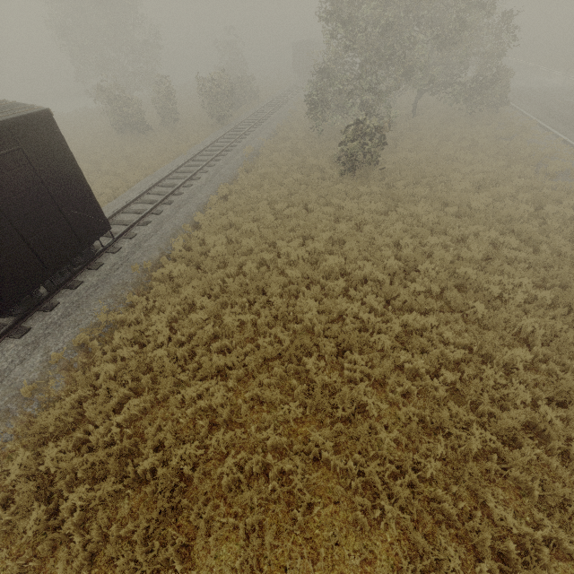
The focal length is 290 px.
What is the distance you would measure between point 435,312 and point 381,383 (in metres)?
2.89

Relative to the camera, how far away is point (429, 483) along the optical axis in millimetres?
5465

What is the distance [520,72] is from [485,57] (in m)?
30.5

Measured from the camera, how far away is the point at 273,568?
184 inches

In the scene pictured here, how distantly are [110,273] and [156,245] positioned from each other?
2.06 m

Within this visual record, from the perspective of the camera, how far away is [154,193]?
49.5ft

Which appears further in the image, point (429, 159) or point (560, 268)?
point (429, 159)

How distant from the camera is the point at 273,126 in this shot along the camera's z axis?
25.3 meters

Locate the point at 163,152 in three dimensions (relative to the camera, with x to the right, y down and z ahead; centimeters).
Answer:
(-929, -1010, 2162)

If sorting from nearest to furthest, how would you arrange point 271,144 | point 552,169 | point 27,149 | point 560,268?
point 27,149, point 560,268, point 552,169, point 271,144

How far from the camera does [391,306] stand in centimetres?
886

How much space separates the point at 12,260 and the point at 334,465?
903 centimetres

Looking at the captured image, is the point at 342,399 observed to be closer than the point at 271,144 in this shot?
Yes

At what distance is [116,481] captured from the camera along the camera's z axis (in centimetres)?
545

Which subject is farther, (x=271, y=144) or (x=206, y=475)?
(x=271, y=144)

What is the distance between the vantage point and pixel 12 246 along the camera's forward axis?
7184mm

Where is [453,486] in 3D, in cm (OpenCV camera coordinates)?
(303, 363, 522)

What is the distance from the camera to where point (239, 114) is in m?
30.0

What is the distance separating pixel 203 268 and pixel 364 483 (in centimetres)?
843

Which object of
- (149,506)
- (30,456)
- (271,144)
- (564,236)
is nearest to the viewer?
(149,506)

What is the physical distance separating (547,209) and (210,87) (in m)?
26.4

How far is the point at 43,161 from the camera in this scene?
774cm

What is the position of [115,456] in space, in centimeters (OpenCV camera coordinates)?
(-344, 340, 574)
